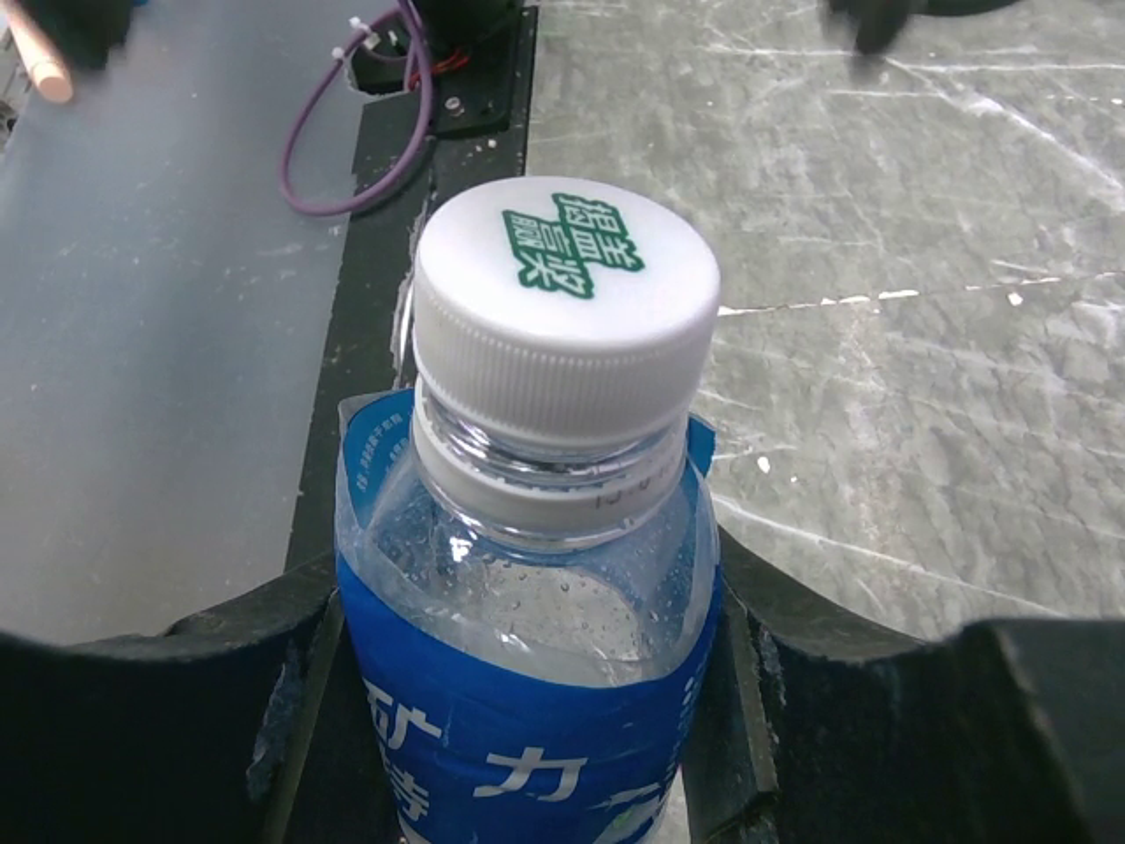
To pick up the white cap at 568,294, how wide is it across in mm?
approximately 27 millimetres
